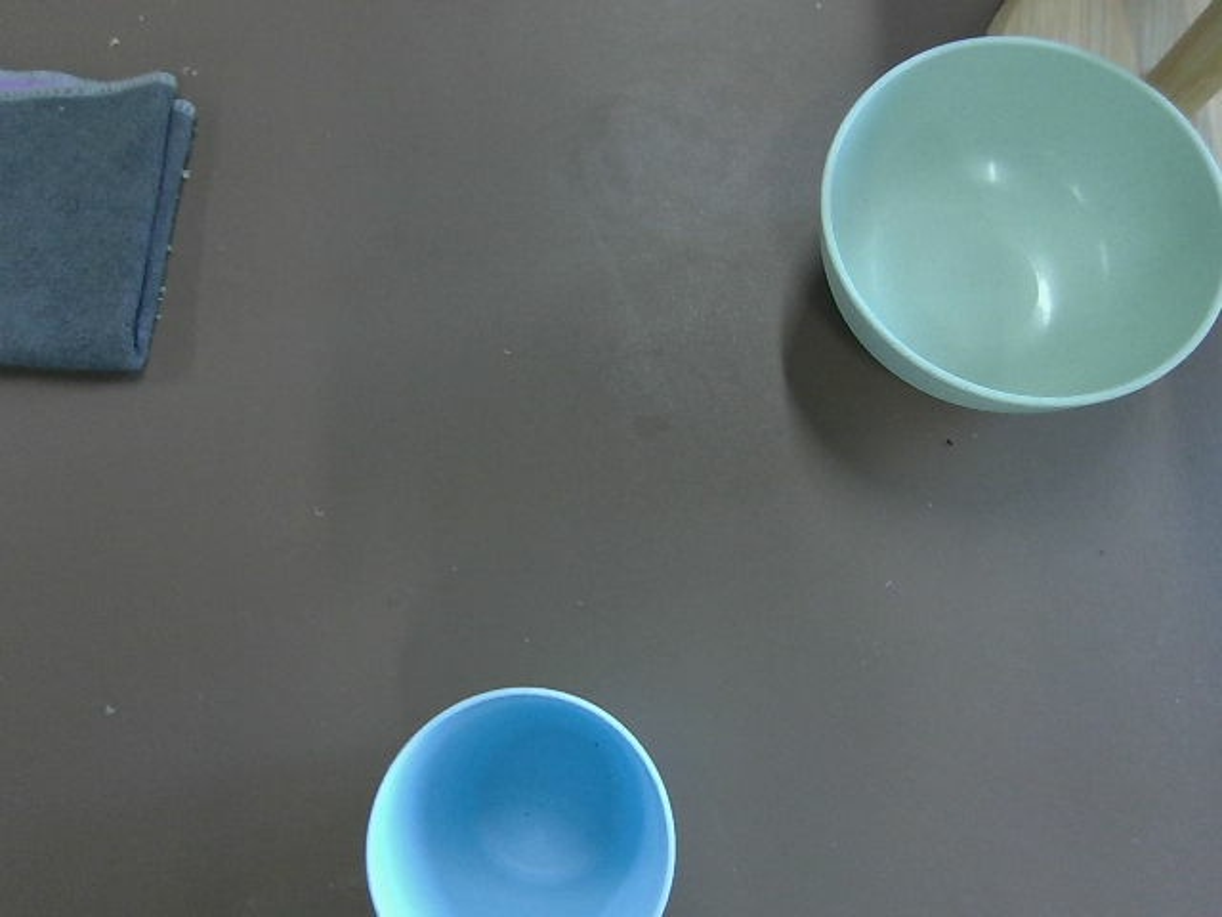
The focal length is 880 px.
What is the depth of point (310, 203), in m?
0.357
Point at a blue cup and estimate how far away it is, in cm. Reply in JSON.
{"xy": [524, 807], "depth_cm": 30.0}
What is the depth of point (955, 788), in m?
0.301
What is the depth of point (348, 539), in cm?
32.4
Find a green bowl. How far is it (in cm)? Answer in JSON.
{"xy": [1024, 201], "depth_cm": 33.6}
